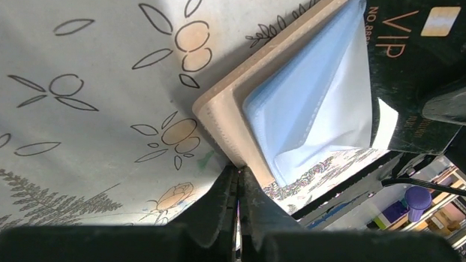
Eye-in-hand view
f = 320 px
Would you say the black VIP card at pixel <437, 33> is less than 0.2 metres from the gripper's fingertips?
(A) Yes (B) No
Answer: A
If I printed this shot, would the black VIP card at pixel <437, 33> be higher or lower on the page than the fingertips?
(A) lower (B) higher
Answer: B
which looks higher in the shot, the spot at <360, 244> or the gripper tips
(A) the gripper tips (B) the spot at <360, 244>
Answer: A
